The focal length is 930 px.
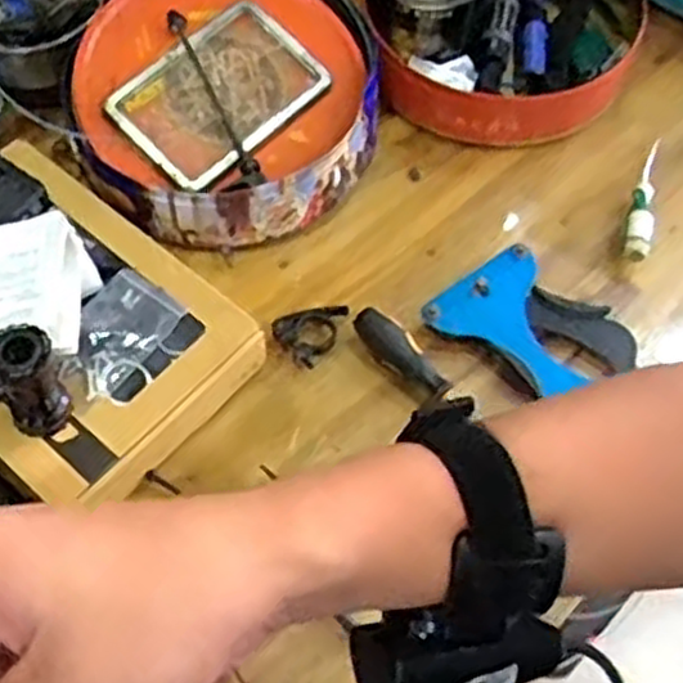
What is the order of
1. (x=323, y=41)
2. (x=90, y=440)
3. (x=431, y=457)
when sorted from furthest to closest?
(x=323, y=41) → (x=90, y=440) → (x=431, y=457)

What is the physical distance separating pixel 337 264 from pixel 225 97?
0.187m

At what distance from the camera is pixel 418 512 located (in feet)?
0.887

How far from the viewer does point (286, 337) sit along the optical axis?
31.77 inches

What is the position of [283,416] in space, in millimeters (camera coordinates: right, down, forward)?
(-51, 63, 780)

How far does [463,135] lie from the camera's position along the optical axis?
939 millimetres

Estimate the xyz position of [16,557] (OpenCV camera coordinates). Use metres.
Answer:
(-0.089, 0.059, 0.246)

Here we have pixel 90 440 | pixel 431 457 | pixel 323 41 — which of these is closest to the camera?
pixel 431 457

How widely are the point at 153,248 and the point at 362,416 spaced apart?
0.229 meters

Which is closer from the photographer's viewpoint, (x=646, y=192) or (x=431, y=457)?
(x=431, y=457)

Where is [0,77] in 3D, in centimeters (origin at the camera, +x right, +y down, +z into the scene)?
(-35.0, -27.0, 92.3)

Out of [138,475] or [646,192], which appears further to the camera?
[646,192]

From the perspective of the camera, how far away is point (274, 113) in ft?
2.859

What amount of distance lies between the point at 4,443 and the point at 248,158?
0.330m

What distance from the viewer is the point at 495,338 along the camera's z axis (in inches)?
32.01

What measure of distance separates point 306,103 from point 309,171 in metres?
0.086

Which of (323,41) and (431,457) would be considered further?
(323,41)

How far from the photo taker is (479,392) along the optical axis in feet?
2.655

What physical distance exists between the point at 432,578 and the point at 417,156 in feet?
2.300

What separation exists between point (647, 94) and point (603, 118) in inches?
2.44

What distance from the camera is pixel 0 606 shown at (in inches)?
9.77

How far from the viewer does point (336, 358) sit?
2.667 feet

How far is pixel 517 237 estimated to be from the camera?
2.960ft
